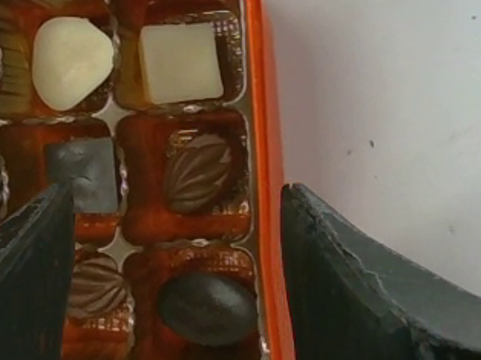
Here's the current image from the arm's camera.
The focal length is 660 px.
How wide does the white square at <178, 46> measure?
a. 0.026 m b. 0.054 m
a.
The white square at <178, 46> is how far from the camera?
a. 0.230 m b. 0.365 m
a.
